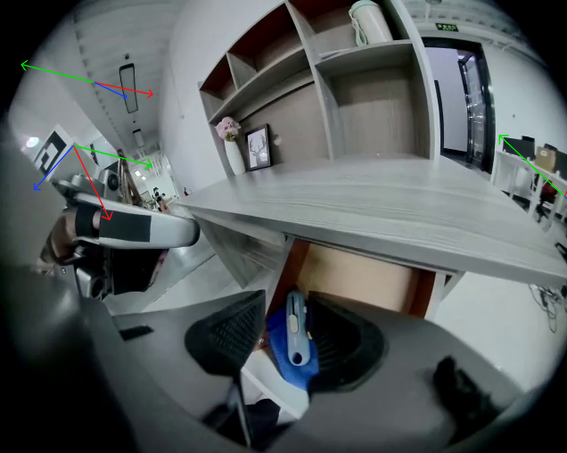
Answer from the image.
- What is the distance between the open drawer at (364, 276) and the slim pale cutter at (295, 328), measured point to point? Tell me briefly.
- Close to 0.117 metres.
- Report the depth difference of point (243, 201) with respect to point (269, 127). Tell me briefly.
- Depth difference is -0.357 metres.
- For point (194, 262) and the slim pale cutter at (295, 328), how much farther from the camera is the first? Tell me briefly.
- About 0.674 metres.
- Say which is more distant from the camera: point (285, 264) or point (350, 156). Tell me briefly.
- Point (350, 156) is deeper.
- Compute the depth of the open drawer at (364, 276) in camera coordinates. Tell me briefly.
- 0.164 metres.
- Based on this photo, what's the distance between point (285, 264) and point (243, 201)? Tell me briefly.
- Approximately 0.108 metres.
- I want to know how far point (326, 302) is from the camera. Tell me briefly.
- Depth: 0.081 metres.
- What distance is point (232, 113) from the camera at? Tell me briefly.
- The depth is 0.560 metres.
